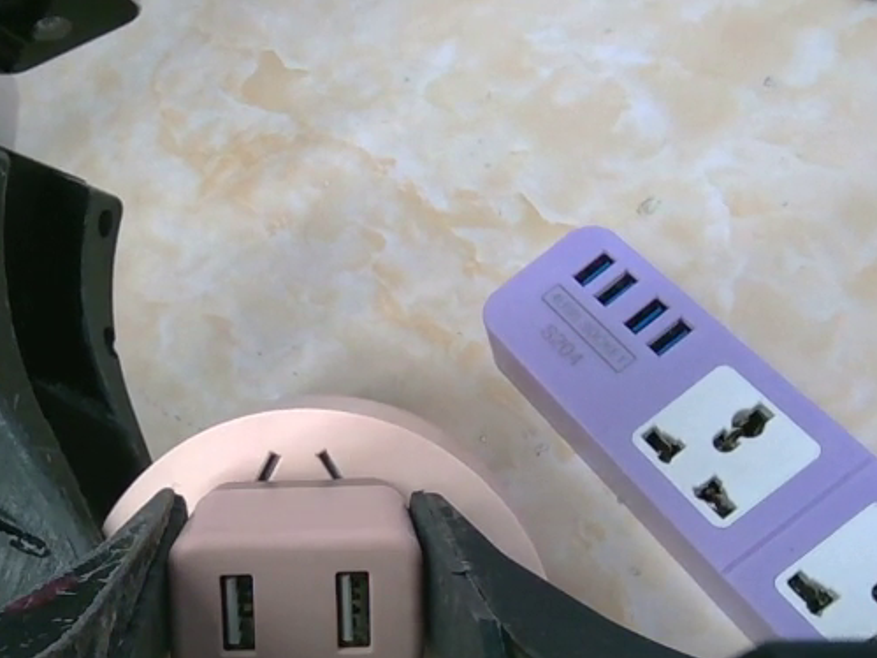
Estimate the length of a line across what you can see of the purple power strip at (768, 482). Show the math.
Physical size ≈ 5.4 cm
Endpoints: (691, 574), (826, 414)
Apparent size = sqrt((826 - 691)^2 + (574 - 414)^2) = 209 px
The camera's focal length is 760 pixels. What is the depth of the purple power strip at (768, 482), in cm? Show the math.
Distance = focal length * physical size / apparent size = 760 * 5.4 / 209 = 19.6 cm
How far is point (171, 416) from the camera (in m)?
0.298
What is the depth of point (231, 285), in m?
0.311
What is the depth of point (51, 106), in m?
0.391
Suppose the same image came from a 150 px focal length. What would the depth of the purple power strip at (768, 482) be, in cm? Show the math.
Distance = focal length * physical size / apparent size = 150 * 5.4 / 209 = 3.9 cm
